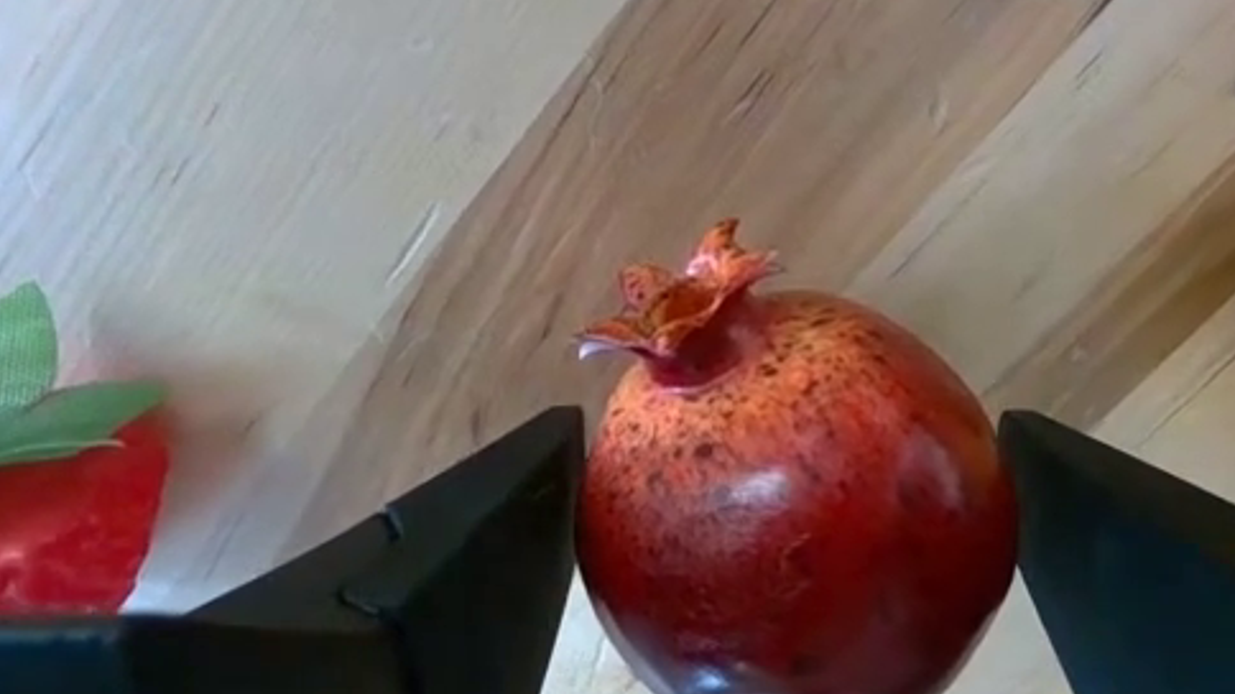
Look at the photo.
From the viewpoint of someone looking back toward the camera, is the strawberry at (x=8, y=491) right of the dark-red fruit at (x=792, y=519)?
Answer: Yes.
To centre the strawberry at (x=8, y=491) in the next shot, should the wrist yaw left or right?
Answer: Left.
